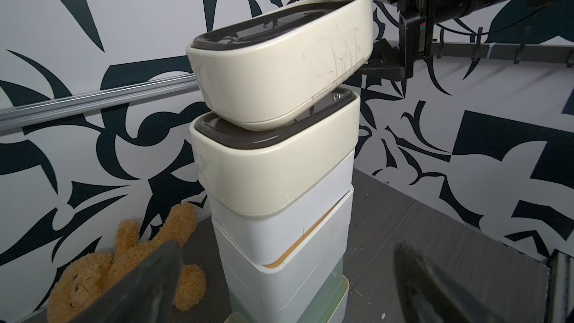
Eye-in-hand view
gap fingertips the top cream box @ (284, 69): 4.5 in
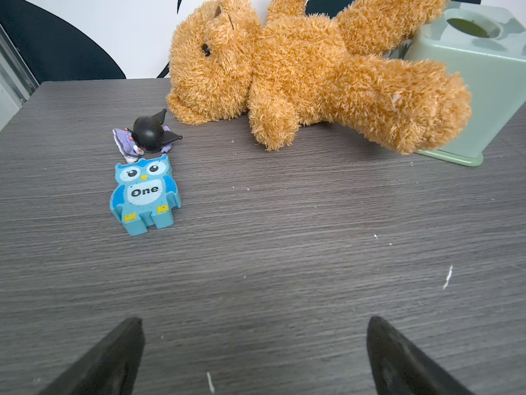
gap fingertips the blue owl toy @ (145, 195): 5.5 in
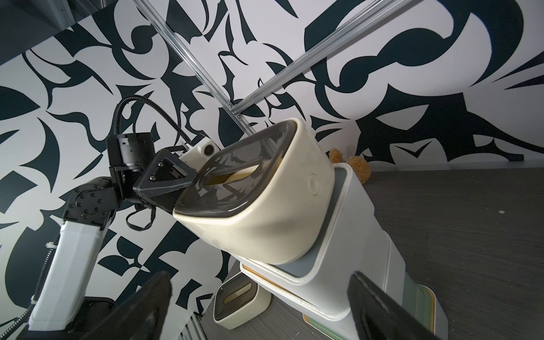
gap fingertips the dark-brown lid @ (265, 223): 1.6 in
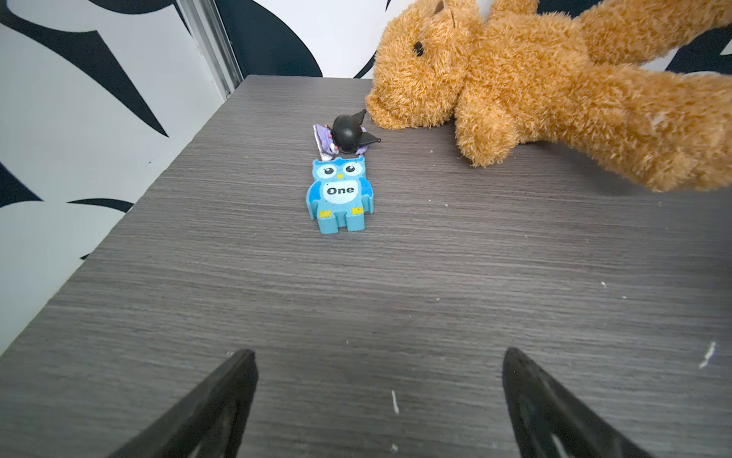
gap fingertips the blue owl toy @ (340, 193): 5.5 in
